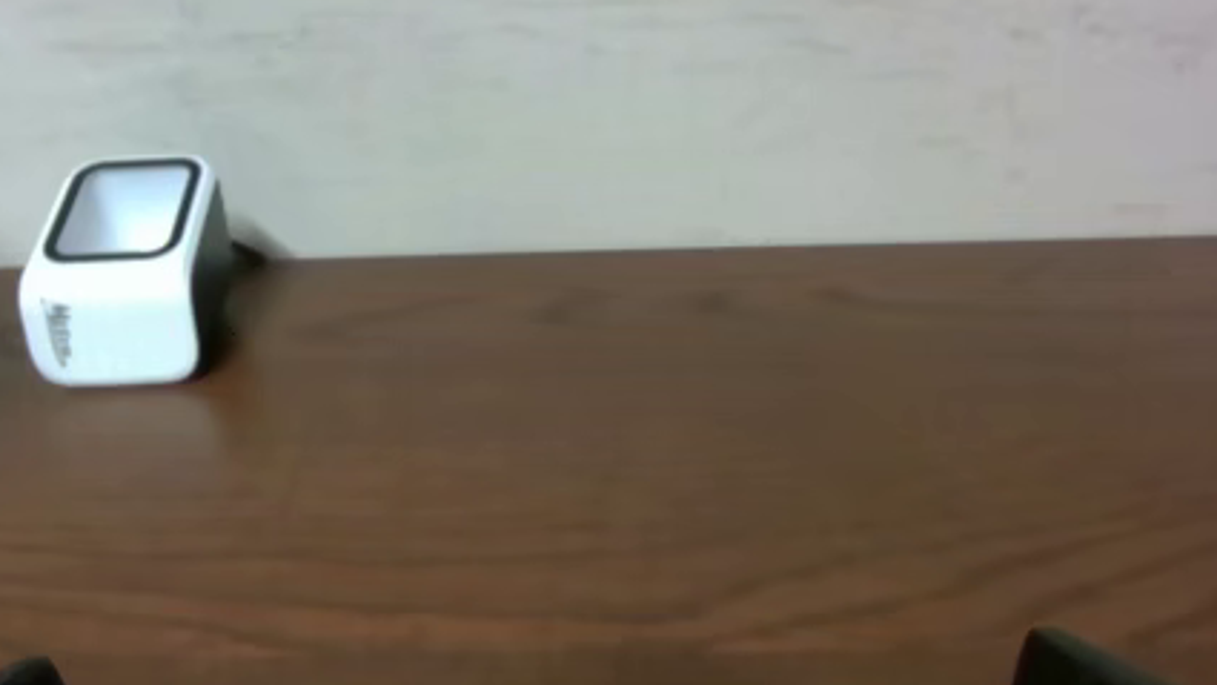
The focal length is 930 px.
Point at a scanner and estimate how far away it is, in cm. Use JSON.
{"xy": [130, 270], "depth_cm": 45.4}
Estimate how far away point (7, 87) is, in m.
0.56
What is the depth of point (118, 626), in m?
0.34
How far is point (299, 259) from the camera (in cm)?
61.6
